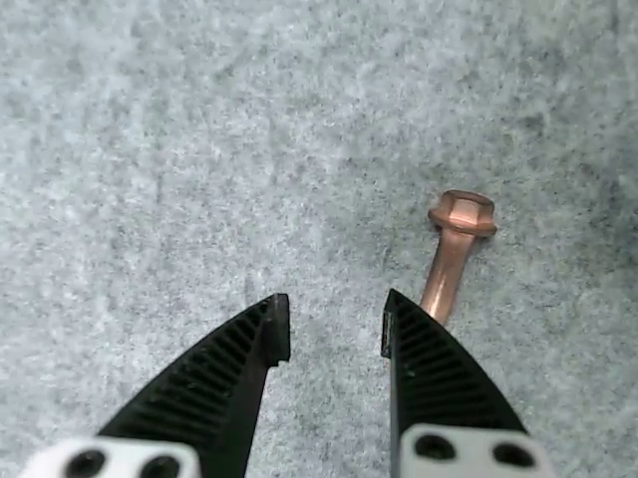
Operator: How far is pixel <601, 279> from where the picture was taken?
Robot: 150 millimeters from the camera.
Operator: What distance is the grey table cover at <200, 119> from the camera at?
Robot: It's roughly 138 millimeters from the lens.
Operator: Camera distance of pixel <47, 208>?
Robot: It's roughly 146 millimeters from the lens.
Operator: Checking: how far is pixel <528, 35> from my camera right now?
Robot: Its depth is about 132 millimeters.
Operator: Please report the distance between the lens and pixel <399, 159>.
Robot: Looks like 141 millimeters.
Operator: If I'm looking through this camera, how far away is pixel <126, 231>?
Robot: 148 millimeters from the camera.
